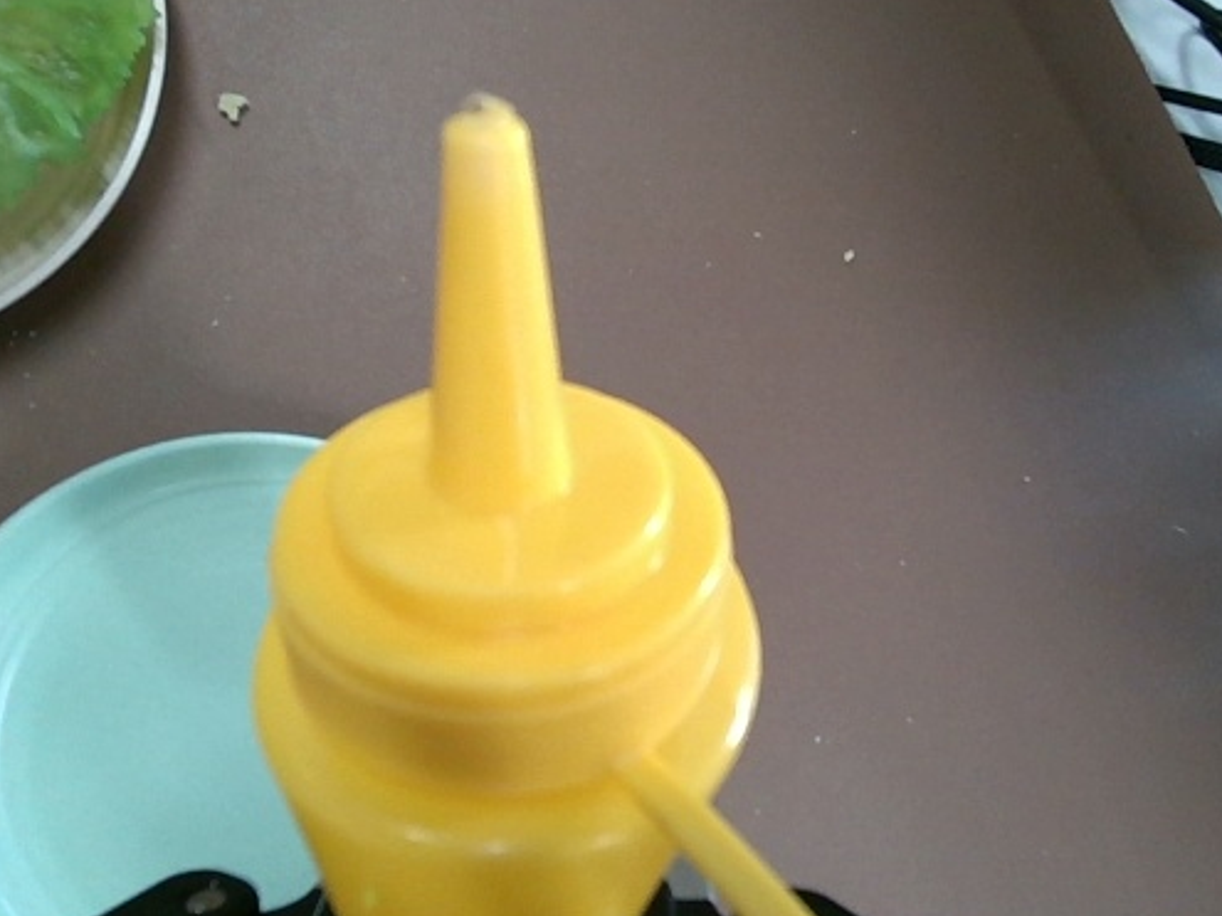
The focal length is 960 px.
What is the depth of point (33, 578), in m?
0.280
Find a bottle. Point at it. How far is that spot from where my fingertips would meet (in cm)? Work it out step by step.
Where the fingertips would meet: at (545, 818), depth: about 16.4 cm
Bottle: at (504, 690), depth: about 10.3 cm
Ahead = object depth - fingertip depth = 10.3 - 16.4 = -6.1 cm
Right of the fingertips: about 0.0 cm
Down from the fingertips: about -3.6 cm
Straight-line distance = sqrt(ahead^2 + right^2 + down^2) = sqrt((-6.1)^2 + 0.0^2 + (-3.6)^2) = 7.1 cm
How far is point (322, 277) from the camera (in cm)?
31.0
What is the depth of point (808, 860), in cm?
34.7
